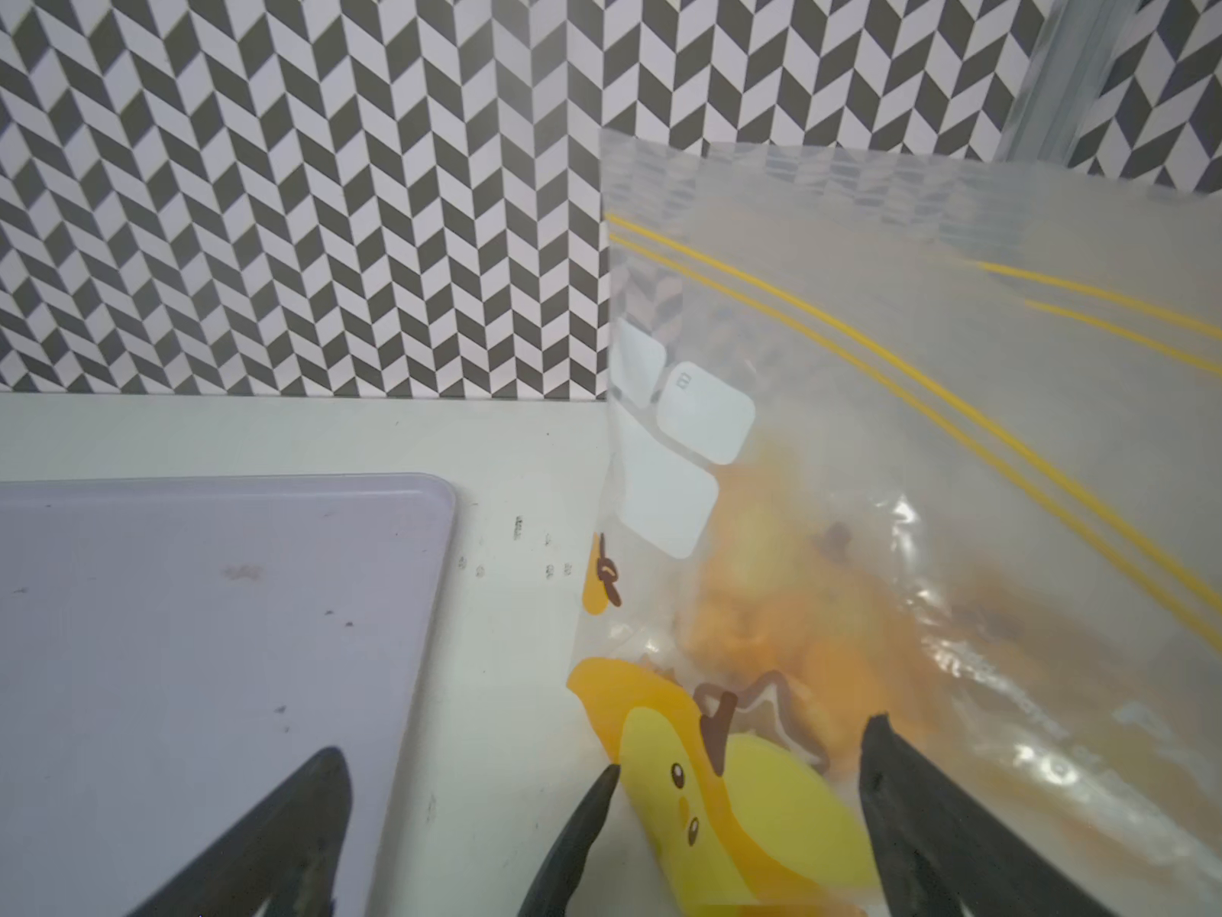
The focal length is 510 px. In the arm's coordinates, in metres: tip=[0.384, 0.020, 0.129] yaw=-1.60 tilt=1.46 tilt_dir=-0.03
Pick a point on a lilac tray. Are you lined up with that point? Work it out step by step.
Lilac tray: at (40, 635)
Where the gripper would land if lowered straight down: below the image
Offset right in the image ≈ -0.252 m
Offset up in the image ≈ 0.115 m
Image right, in the arm's axes = (cos(yaw), sin(yaw)) = (cos(-1.60), sin(-1.60)) = (-0.029, -1.000)
Image up, in the arm's axes = (-sin(yaw), cos(yaw)) = (1.000, -0.029)
Move = offset right × image right + offset up × image up = -0.252 × (-0.029, -1.000) + 0.115 × (1.000, -0.029) = (0.122, 0.249) m
Target = tip + move = (0.384, 0.020) + (0.122, 0.249) = (0.506, 0.269) m
Distance to move = √(0.122² + 0.249²) = 0.277 m
Lined up (within 0.02 m)? 0.277 ≥ 0.02, so no
